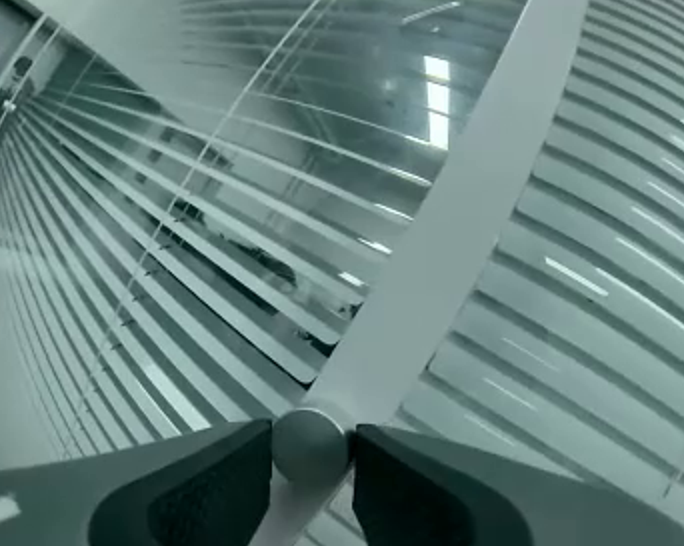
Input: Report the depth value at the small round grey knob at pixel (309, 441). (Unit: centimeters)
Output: 9.9 cm.
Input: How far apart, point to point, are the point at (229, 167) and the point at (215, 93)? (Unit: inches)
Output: 3.3 in.
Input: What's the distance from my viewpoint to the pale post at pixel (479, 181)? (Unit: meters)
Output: 0.110 m.
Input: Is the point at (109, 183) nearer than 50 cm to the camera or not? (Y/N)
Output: Y.
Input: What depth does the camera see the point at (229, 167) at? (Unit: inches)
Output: 7.6 in.
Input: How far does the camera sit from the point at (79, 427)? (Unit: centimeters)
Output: 18.8 cm.
